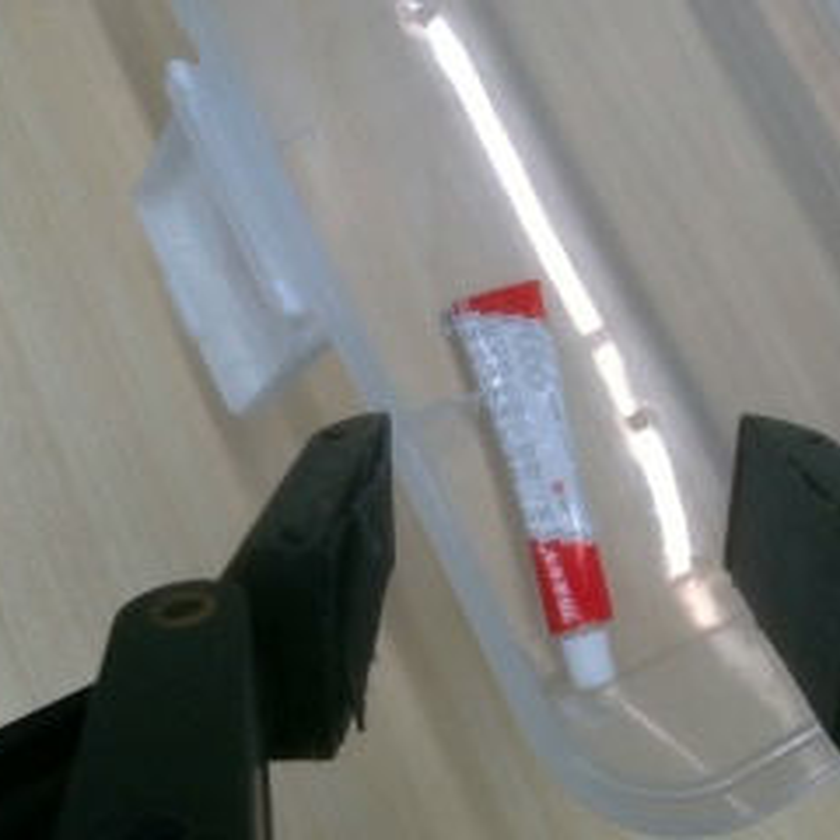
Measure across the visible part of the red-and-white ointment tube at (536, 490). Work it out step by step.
Real size ≈ 12.7 cm
Edges: (492, 292), (580, 689)
Size in pixels = √((580 − 492)² + (689 − 292)²) = 407 px
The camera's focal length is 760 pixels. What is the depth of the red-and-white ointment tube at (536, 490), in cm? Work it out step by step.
Distance = focal length × real size ÷ size in pixels = 760 × 12.7 ÷ 407 = 23.7 cm
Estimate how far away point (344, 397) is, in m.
0.251
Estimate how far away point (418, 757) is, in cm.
23.9
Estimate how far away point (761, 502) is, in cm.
9.7
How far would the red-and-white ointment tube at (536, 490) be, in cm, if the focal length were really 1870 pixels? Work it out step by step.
Distance = focal length × real size ÷ size in pixels = 1870 × 12.7 ÷ 407 = 58.4 cm
